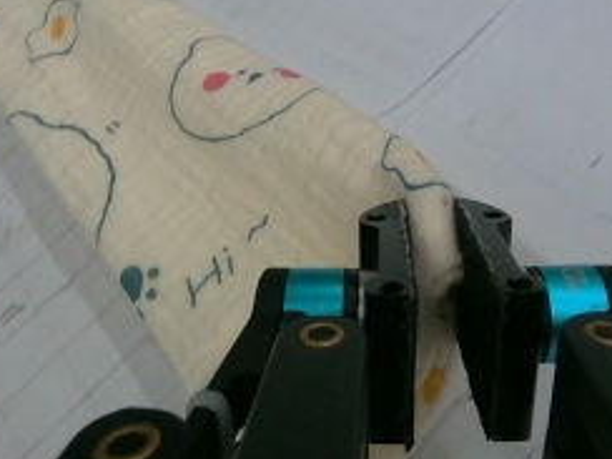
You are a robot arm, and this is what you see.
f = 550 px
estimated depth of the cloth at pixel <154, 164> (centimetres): 18
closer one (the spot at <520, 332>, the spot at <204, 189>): spot at <520, 332>
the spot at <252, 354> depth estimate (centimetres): 7
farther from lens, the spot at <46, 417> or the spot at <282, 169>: spot at <46, 417>
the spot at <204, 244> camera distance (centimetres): 15
